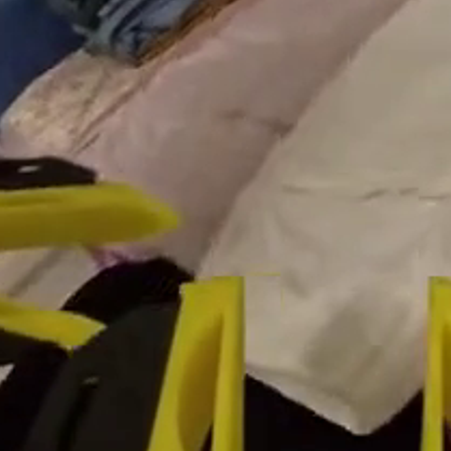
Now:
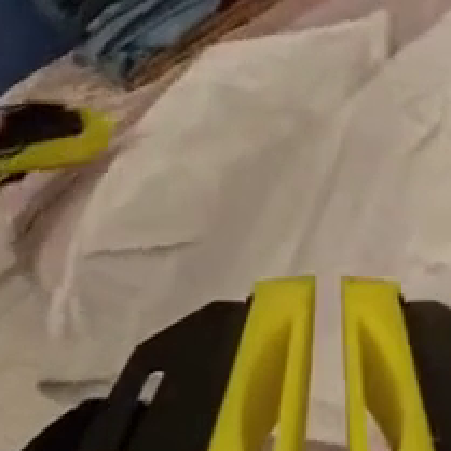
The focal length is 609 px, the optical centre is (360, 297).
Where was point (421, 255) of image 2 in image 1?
[375, 125]
